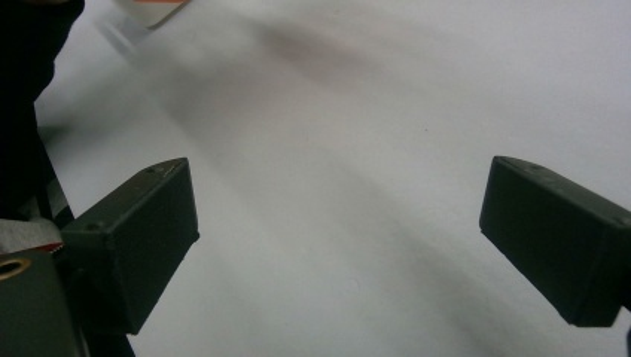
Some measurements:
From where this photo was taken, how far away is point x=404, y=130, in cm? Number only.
18.0
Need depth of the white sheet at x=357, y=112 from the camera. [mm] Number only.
197
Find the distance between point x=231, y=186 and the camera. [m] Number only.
0.200
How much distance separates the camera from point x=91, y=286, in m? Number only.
0.064
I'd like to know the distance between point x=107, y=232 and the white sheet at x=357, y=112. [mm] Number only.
160
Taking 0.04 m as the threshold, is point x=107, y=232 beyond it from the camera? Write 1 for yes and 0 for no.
1
